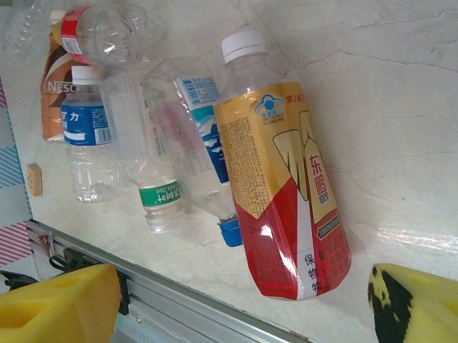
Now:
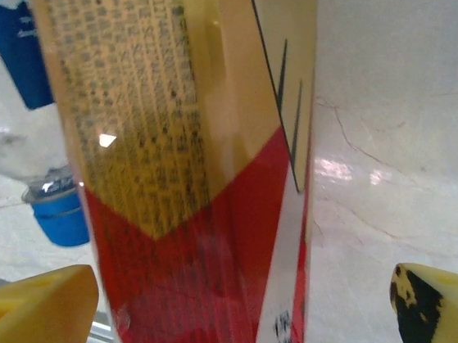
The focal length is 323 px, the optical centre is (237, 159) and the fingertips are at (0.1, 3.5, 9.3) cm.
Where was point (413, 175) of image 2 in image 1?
[399, 203]
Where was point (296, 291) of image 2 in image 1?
[314, 246]
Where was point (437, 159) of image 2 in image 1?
[408, 192]
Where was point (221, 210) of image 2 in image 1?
[272, 204]
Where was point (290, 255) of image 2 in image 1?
[306, 225]
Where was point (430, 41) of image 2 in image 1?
[380, 135]
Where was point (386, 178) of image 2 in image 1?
[385, 206]
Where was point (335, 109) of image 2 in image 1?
[349, 173]
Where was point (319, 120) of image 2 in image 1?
[342, 179]
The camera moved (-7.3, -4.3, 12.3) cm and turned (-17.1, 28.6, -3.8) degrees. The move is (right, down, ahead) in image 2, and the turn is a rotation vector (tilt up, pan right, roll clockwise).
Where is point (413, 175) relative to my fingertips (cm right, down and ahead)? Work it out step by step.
Same point in image 1: (399, 203)
Lens distortion: small
Corrected for the turn = (399, 203) rotated by (17.1, -28.6, 3.8) degrees = (225, 109)
Shift in x = 225 - 413 = -188 px
Pixels from centre = 225 - 237 = -12 px
Depth = (focal length * move right - pixels from centre * move ahead) / shift = (323 * (-7.3) - (-12) * 12.3) / (-188) = (-2357.9 - (-147.6)) / (-188) = -2210.3 / (-188) = 11.8 cm
Right of the camera = (x - centre x) * depth / focal length = (413 - 237) * 11.8 / 323 = 6.4 cm
Down from the camera = (y - centre y) * depth / focal length = (175 - 159) * 11.8 / 323 = 0.6 cm
From the fingertips = (right, down, depth) - fingertips = (6.4, 0.6, 11.8) - (0.1, 3.5, 9.3) = (6.3, -2.9, 2.5) cm
Would the fingertips close on that exact spot? no
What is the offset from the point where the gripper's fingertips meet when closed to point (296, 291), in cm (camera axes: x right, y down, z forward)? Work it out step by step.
Same point in image 1: (314, 246)
Lens distortion: small
Corrected for the turn = (314, 246) rotated by (17.1, -28.6, 3.8) degrees = (146, 145)
Shift in x = 146 - 296 = -150 px
Pixels from centre = 146 - 237 = -91 px
Depth = (focal length * move right - pixels from centre * move ahead) / shift = (323 * (-7.3) - (-91) * 12.3) / (-150) = (-2357.9 - (-1119.3)) / (-150) = -1238.6 / (-150) = 8.3 cm
Right of the camera = (x - centre x) * depth / focal length = (296 - 237) * 8.3 / 323 = 1.5 cm
Down from the camera = (y - centre y) * depth / focal length = (291 - 159) * 8.3 / 323 = 3.4 cm
From the fingertips = (right, down, depth) - fingertips = (1.5, 3.4, 8.3) - (0.1, 3.5, 9.3) = (1.4, -0.1, -1.0) cm
Would the fingertips close on that exact spot? yes
